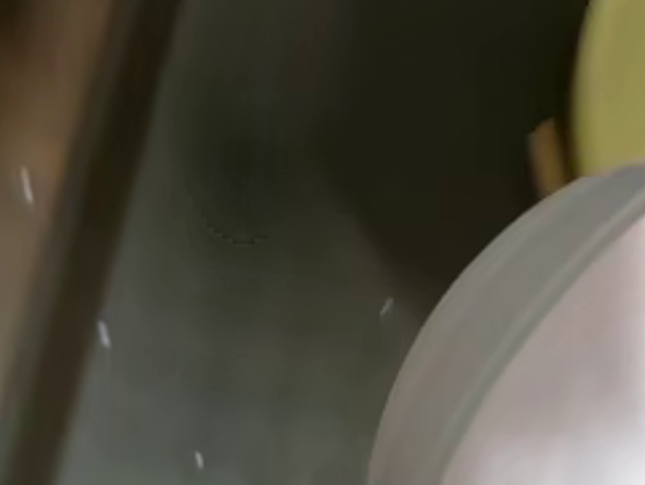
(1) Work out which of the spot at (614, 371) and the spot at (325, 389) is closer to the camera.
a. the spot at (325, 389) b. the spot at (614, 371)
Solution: b
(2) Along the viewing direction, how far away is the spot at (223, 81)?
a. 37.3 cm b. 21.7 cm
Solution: b
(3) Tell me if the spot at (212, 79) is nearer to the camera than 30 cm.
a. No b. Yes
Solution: b
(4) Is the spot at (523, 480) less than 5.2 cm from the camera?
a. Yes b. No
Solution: b
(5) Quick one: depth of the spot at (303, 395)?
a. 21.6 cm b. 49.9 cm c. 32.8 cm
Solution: a
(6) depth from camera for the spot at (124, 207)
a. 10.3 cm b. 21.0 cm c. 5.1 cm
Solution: b
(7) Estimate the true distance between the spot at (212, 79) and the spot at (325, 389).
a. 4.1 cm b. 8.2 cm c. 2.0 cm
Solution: b
